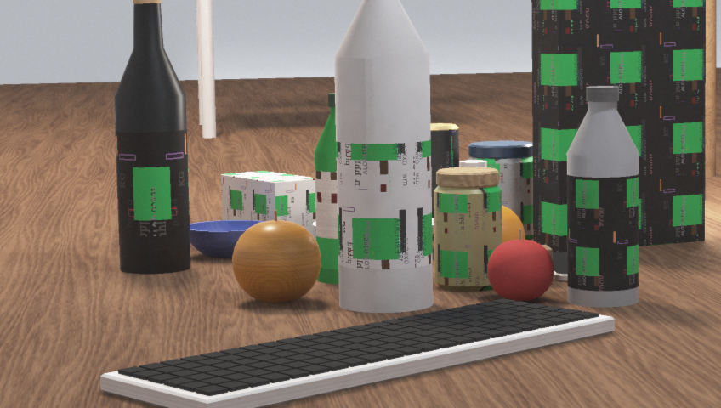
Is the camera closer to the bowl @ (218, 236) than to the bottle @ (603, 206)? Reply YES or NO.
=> NO
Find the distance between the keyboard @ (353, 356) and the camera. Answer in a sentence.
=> The z-distance from the camera to the keyboard @ (353, 356) is 1.37 m.
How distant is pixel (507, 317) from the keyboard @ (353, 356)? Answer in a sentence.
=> The distance separating the keyboard @ (353, 356) and pixel (507, 317) is roughly 0.20 m.
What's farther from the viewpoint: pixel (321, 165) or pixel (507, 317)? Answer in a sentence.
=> Given pixel (321, 165) and pixel (507, 317), the farther one from the lens is pixel (321, 165).
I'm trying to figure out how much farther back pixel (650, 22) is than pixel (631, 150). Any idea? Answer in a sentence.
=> Behind pixel (631, 150), at a greater camera distance, sits pixel (650, 22), by 0.37 m.
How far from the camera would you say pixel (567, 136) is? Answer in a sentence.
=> Measured from the camera, pixel (567, 136) is 1.99 m away.
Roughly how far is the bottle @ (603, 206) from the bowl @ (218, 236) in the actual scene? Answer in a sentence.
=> In the real scene, the bottle @ (603, 206) and the bowl @ (218, 236) are separated by 0.51 m, point to point.
